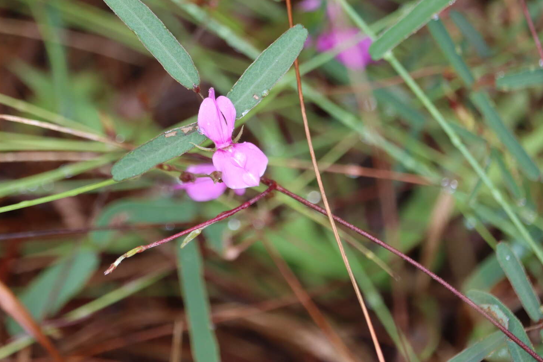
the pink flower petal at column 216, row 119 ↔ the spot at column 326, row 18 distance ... 0.108 meters
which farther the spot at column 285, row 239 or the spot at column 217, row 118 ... the spot at column 285, row 239
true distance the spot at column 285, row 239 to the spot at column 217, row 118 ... 0.106 meters
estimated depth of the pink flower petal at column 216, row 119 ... 0.140 meters
